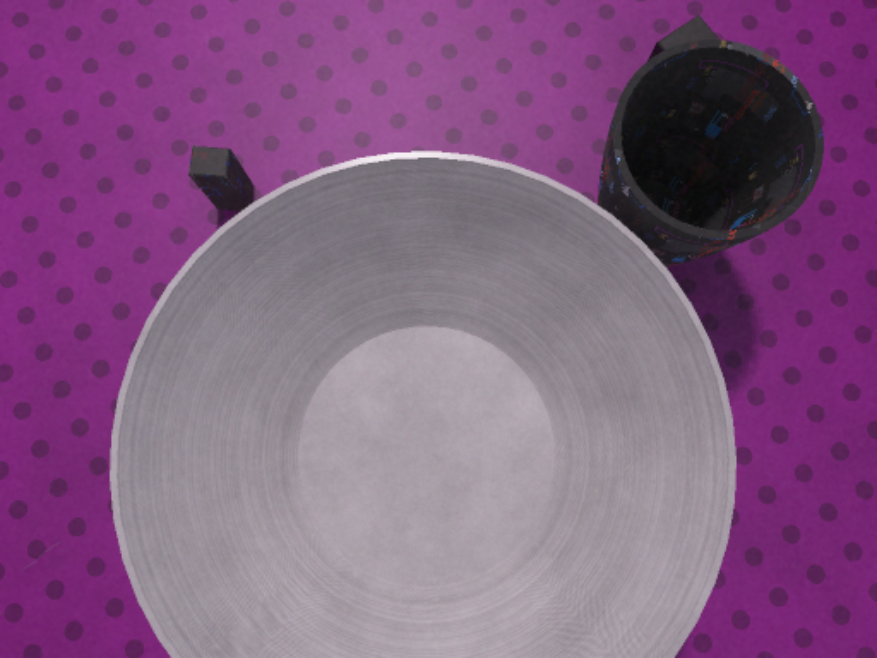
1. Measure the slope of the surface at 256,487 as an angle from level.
around 57 deg
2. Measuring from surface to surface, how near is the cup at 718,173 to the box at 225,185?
around 7 inches
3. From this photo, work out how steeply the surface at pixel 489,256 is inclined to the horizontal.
around 59 deg
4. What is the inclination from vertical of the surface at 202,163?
around 90 deg
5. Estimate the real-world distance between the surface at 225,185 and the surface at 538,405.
around 8 inches
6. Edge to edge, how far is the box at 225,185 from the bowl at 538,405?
around 2 inches
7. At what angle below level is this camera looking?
around 80 deg
